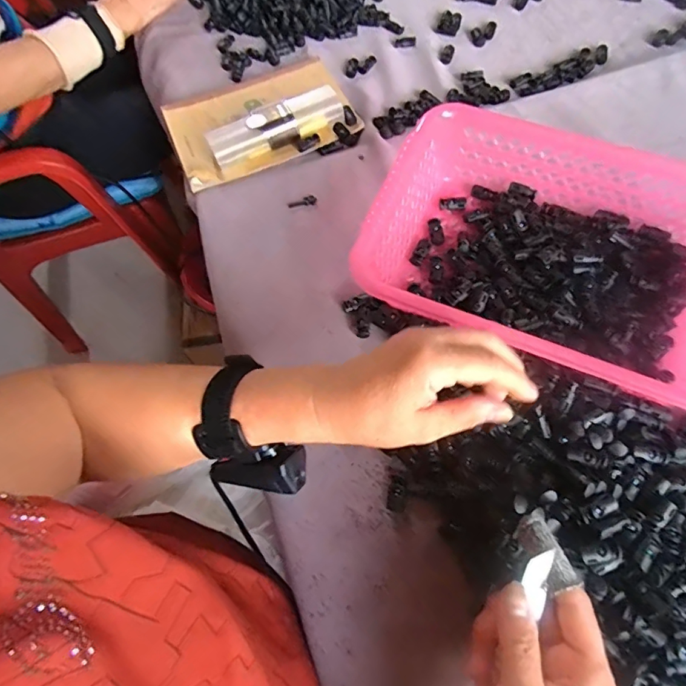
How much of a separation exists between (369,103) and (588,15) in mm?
345

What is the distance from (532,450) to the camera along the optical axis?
1.172ft

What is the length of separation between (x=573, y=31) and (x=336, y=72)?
32.6cm

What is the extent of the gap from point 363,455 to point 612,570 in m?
0.191

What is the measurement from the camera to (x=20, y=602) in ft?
0.625

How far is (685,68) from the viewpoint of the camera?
0.527 m

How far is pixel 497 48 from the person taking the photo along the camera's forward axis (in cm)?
59.3

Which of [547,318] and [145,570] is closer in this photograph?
[145,570]

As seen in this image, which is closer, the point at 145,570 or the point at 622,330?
the point at 145,570

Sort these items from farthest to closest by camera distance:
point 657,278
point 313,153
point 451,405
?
point 313,153, point 657,278, point 451,405

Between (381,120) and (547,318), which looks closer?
(547,318)

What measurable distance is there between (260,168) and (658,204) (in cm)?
40.8

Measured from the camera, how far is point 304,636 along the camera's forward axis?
34.4cm

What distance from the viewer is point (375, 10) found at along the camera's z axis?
2.078ft

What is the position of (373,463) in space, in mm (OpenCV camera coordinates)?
(26, 97, 388)

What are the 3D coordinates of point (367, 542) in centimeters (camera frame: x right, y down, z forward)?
(2.0, 15.0, 36.4)

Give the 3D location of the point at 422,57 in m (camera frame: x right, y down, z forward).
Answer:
(0.105, -0.374, 0.591)

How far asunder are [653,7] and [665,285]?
18.59 inches

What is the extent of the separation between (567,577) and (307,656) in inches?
7.20

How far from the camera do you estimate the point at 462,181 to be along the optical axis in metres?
0.479

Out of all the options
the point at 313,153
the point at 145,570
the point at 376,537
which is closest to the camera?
the point at 145,570

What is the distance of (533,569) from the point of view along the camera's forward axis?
27.9 centimetres

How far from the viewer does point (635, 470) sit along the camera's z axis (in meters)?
0.343
